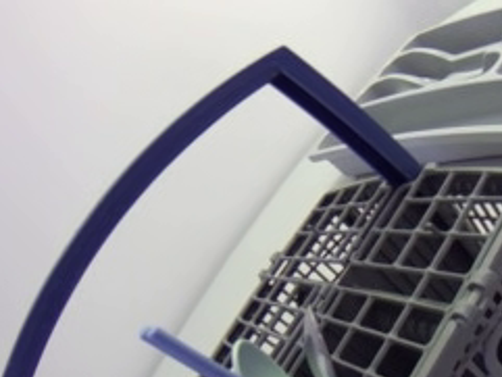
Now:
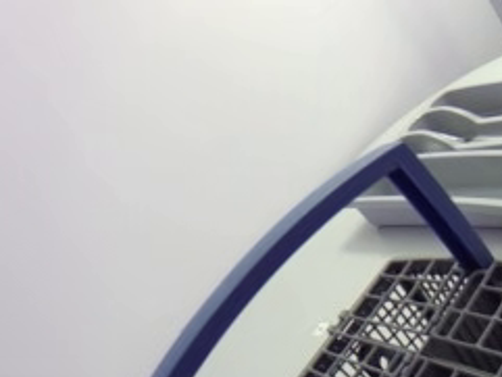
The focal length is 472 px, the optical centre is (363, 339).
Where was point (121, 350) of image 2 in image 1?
[110, 334]
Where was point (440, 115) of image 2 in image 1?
[412, 58]
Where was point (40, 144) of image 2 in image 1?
[10, 140]
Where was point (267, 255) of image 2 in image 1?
[120, 183]
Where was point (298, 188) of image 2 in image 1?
[278, 152]
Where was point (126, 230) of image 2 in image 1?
hidden
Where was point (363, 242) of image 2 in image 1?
hidden
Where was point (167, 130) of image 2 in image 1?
[136, 109]
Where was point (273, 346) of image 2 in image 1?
hidden
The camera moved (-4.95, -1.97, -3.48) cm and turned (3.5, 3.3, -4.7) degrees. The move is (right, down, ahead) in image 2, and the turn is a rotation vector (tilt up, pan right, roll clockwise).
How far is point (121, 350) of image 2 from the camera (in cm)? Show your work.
Match in image 1: (110, 334)
Lens distortion: too large to triangulate
Depth: about 64.7 cm
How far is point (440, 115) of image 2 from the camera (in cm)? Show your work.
Match in image 1: (412, 58)
Lens distortion: too large to triangulate
Depth: about 63.1 cm
